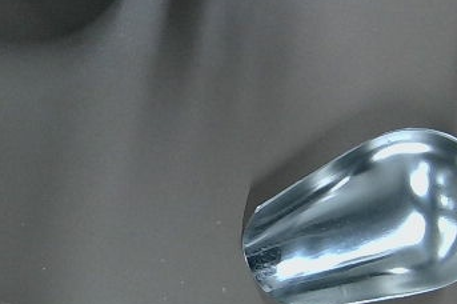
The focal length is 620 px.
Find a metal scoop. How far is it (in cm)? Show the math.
Location: (395, 220)
Endpoints: (396, 131), (428, 290)
Apparent size = √((428 − 396)² + (290 − 131)²) = 162 px
Actual size ≈ 9.9 cm
Depth = focal length × actual size / apparent size = 620 × 9.9 / 162 = 37.9 cm
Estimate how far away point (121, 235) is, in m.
0.390
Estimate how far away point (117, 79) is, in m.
0.394
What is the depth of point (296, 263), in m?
0.383
